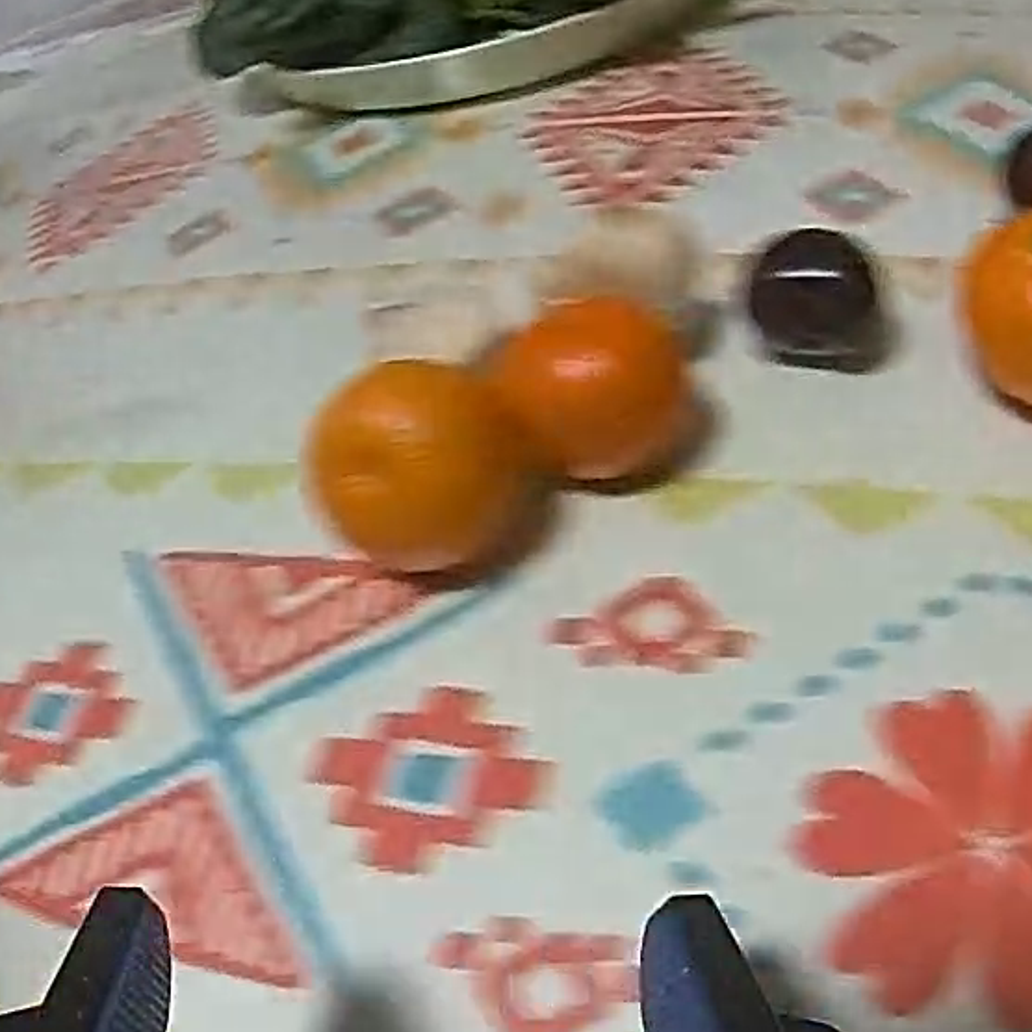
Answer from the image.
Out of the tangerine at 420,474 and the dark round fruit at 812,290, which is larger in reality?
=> The tangerine
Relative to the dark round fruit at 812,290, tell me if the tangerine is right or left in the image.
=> Left
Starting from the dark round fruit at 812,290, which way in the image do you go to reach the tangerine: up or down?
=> Down
